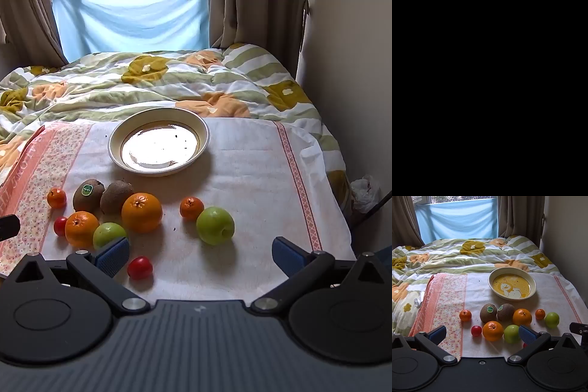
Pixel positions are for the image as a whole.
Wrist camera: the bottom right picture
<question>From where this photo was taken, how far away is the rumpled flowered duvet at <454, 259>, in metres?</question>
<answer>About 0.93 metres from the camera.</answer>
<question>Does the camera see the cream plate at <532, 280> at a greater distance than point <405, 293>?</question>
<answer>No</answer>
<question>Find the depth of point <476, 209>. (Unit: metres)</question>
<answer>That's 1.23 metres.</answer>
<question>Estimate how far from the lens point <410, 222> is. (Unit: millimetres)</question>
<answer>1001 millimetres from the camera.</answer>
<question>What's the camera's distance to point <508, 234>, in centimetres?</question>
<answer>Somewhere near 129 centimetres.</answer>
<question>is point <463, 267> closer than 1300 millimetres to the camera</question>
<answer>Yes</answer>
